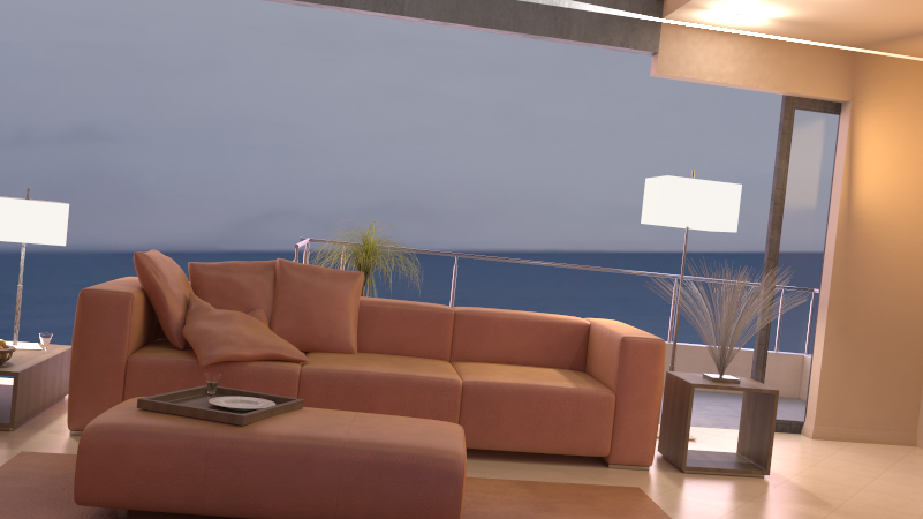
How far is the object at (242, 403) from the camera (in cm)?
379.2
